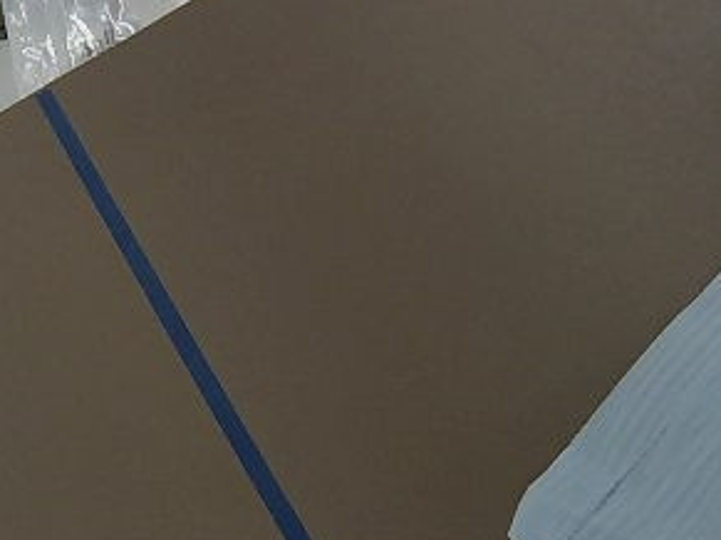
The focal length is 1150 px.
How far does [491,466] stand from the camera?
51.0 centimetres

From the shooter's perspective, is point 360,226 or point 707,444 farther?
point 360,226

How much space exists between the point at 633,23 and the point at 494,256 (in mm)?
152

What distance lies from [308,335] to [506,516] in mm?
128

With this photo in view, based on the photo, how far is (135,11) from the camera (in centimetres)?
81.3

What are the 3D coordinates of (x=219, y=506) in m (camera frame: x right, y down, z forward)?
(-0.064, 0.108, 0.521)

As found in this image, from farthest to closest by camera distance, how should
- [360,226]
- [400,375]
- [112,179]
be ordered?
[112,179]
[360,226]
[400,375]

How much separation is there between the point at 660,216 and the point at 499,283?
82mm

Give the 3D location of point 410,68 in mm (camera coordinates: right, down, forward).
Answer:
(26, -108, 622)

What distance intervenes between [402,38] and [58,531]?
315mm

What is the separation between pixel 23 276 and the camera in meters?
0.599

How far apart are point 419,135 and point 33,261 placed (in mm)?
214

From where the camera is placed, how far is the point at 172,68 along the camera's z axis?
0.649 m

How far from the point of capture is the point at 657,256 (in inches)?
21.52

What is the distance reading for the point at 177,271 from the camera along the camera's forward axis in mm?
584

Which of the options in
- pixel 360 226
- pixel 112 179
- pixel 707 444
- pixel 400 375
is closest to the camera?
pixel 707 444

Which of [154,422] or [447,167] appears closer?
[154,422]

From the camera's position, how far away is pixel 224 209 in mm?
598

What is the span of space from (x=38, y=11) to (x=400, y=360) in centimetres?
42.9

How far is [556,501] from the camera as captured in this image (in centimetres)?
49.7

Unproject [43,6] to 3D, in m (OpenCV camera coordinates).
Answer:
(-0.226, -0.188, 0.811)

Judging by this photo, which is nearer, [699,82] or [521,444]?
[521,444]

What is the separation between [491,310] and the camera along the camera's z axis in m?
0.546
